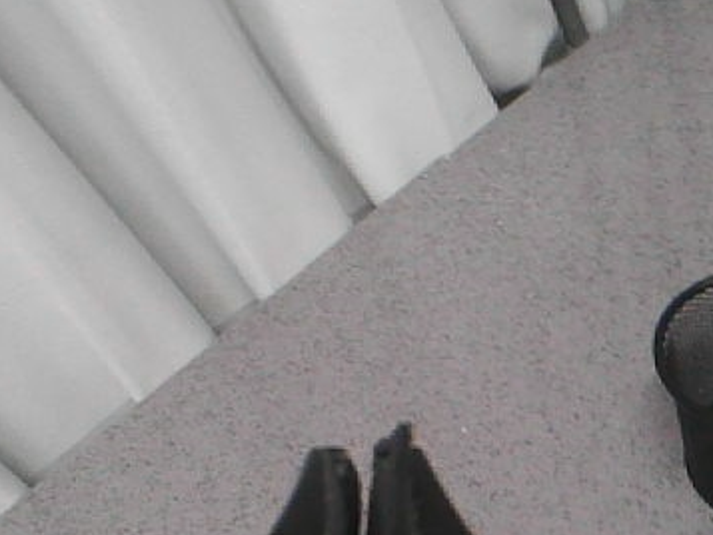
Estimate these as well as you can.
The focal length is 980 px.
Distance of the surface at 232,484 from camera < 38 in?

Yes

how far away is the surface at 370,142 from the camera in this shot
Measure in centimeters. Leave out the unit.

70.1

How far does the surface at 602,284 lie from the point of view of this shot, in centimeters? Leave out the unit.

62.0

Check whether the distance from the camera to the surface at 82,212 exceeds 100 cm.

No

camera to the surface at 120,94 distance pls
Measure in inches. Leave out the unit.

22.4

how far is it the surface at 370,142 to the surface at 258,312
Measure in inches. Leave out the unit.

5.7

